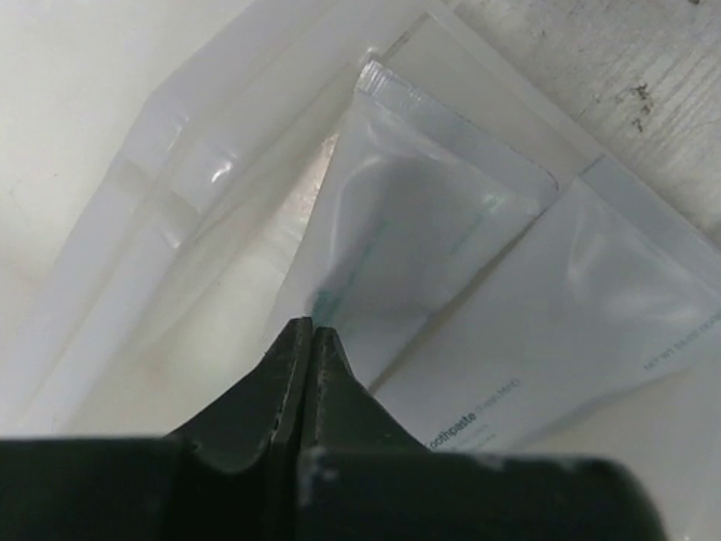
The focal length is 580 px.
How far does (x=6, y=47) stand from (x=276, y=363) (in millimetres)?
157

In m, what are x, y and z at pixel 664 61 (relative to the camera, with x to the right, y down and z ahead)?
(0.078, -0.054, 0.152)

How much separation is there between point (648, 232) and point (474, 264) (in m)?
0.038

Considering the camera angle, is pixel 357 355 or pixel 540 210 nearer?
pixel 540 210

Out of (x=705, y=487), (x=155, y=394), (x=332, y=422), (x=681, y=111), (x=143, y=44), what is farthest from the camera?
(x=155, y=394)

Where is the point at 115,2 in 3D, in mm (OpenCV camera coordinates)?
(-75, -82, 173)

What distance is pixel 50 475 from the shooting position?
0.031 metres

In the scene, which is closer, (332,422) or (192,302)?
(332,422)

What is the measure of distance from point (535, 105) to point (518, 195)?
0.023 m

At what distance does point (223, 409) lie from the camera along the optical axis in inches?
3.51

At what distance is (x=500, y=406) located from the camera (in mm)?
147

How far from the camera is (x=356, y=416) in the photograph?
3.40 inches

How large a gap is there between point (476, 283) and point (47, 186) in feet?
0.526

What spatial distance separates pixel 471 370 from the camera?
14.8 cm

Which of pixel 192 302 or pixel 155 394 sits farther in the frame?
pixel 155 394

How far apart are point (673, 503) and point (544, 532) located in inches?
4.60

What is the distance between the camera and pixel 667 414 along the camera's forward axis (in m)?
0.131

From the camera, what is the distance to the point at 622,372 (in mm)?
135

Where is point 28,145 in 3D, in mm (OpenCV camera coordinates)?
(-119, -45, 201)

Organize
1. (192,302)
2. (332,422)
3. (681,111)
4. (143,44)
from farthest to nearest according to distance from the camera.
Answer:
(192,302) → (143,44) → (681,111) → (332,422)

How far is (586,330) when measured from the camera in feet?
0.446

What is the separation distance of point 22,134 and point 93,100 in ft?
0.113

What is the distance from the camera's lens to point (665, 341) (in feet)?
0.429
